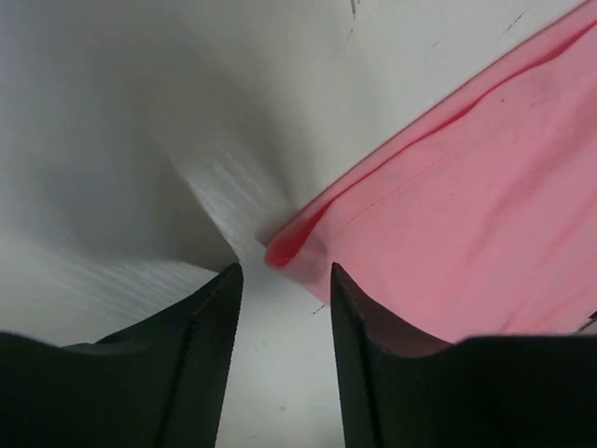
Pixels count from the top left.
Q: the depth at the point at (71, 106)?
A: 3.4 in
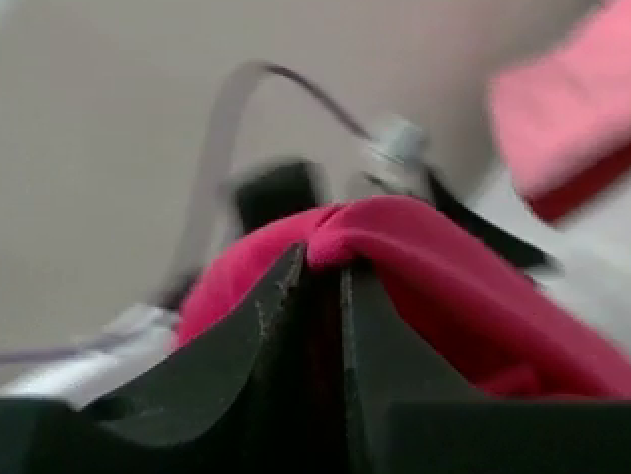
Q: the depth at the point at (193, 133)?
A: 33.6 in
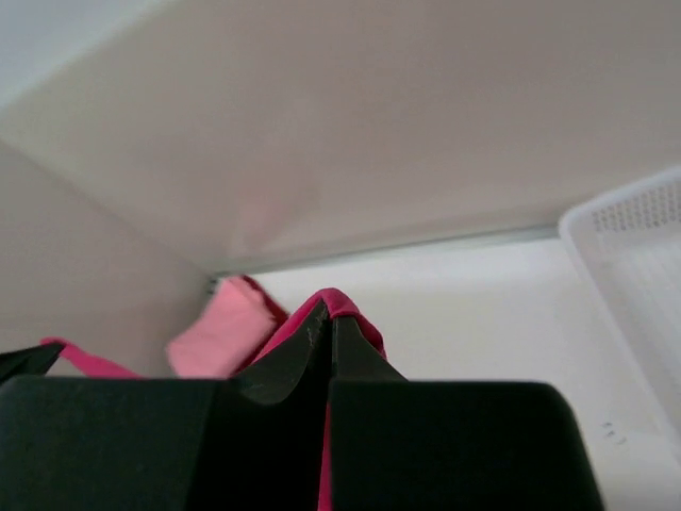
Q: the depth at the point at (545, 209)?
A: 26.2 in
